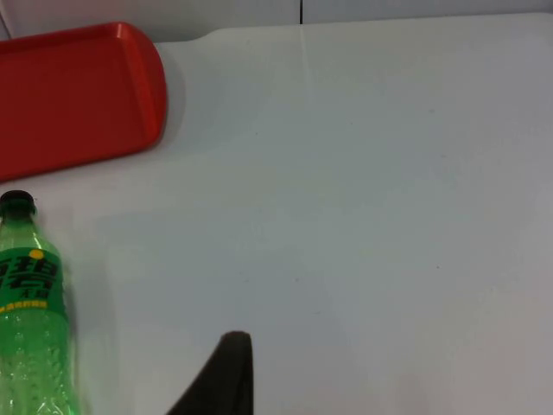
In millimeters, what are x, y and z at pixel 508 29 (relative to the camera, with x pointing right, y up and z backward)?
(317, 263, -723)

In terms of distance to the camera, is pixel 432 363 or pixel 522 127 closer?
pixel 432 363

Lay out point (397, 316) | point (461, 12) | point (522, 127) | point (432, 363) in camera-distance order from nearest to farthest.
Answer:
point (432, 363) < point (397, 316) < point (522, 127) < point (461, 12)

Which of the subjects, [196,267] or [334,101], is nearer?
[196,267]

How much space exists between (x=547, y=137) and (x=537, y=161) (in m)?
0.044

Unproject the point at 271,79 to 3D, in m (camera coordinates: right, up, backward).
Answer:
(-0.005, 0.178, -0.658)

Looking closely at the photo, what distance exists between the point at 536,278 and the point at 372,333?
0.515 ft

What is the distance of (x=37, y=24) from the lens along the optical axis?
2.337 ft

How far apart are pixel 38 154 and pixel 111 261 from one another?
17.4 cm

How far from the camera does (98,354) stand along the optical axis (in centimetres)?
42.4

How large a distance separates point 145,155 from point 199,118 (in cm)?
8.0

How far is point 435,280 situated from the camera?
1.525 feet

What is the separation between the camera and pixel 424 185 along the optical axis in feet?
1.765

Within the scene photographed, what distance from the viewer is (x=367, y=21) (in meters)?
0.743

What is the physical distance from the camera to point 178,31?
73.6 cm

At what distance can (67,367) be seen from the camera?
39.4cm

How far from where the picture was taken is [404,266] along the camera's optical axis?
475 mm

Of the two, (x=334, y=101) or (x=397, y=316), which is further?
(x=334, y=101)

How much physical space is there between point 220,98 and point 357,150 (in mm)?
182

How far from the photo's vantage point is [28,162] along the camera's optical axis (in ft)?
1.839

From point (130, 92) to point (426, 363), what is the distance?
454 millimetres

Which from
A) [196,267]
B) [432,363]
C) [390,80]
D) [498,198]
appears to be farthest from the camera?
[390,80]

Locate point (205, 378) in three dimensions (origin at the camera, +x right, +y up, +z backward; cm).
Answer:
(-1.2, -2.7, -9.2)
